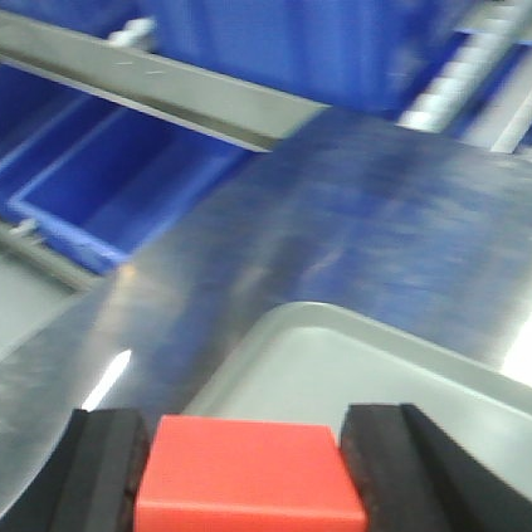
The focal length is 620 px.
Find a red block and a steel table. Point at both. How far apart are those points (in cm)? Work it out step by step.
Red block: at (245, 509), depth ≈ 9.0 cm
Steel table: at (394, 214), depth ≈ 49.9 cm
Offset in the image plane ≈ 15.0 cm
Depth offset = 49.9 - 9.0 = 40.9 cm
Total distance = sqrt(offset in the image plane^2 + depth offset^2) = sqrt(15.0^2 + 40.9^2) = 43.6 cm
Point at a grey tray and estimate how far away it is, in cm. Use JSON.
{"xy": [444, 391], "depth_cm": 36.8}
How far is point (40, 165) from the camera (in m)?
1.38
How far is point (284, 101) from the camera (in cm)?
67.0
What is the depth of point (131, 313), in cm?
45.0
